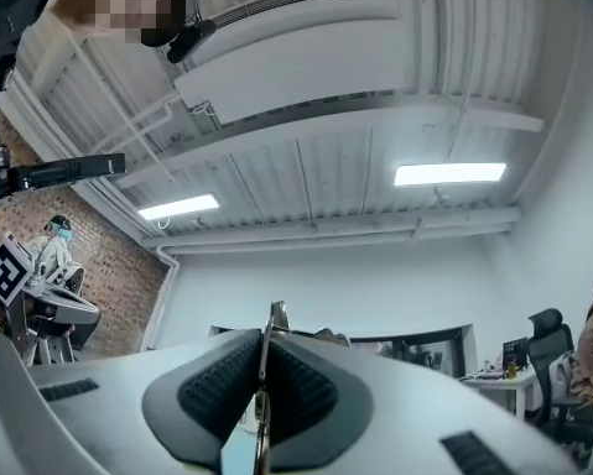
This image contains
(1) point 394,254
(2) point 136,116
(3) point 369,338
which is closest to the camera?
(2) point 136,116

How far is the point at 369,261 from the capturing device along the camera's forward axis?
7.760 feet

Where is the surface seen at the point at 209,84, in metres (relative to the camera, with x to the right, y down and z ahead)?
(-0.526, -0.996, 0.905)

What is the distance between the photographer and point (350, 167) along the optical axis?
5.984ft

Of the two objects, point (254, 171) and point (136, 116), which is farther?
point (254, 171)

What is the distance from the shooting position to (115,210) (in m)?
1.75

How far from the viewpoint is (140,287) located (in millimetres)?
2139

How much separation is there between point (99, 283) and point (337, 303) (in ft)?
9.78

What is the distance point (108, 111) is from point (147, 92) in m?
0.57

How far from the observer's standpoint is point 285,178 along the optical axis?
196.0 centimetres

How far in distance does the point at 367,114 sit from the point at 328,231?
44.66 inches

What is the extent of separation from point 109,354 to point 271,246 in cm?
261.1

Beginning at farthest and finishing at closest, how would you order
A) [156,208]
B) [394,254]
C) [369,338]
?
1. [394,254]
2. [369,338]
3. [156,208]

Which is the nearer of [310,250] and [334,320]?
[334,320]

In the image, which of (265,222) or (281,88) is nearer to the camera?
(281,88)

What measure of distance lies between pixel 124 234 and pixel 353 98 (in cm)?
313.0

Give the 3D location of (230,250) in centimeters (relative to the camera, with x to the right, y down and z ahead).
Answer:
(-84.8, 17.5, 231.8)

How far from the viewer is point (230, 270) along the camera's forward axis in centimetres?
259.7

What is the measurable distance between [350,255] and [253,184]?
4.989ft

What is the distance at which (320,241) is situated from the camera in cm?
212.0

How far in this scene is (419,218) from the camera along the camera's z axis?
5.823ft

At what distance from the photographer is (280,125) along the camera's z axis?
3.967 feet

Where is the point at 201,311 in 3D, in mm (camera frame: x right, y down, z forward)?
(-1291, 1045, 2283)
